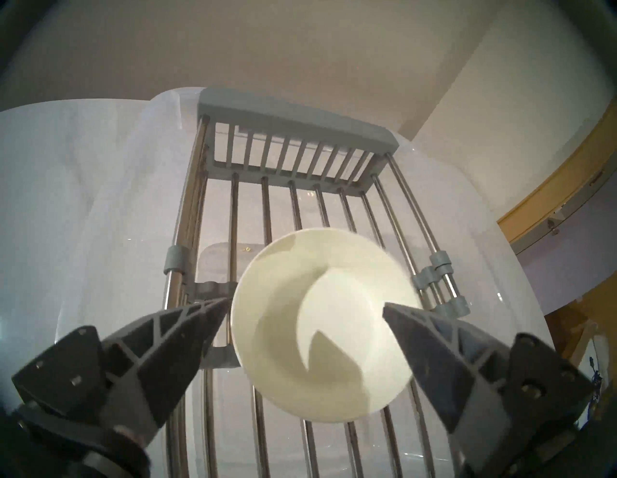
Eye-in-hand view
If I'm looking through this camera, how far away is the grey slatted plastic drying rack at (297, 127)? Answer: 23.0 cm.
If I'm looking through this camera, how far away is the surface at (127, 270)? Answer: 30.9 cm.
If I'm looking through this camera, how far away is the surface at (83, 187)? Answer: 34.8 cm.
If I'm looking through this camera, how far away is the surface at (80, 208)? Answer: 32.8 cm.
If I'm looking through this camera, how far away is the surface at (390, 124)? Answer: 101.8 cm.
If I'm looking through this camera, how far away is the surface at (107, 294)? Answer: 28.1 cm.
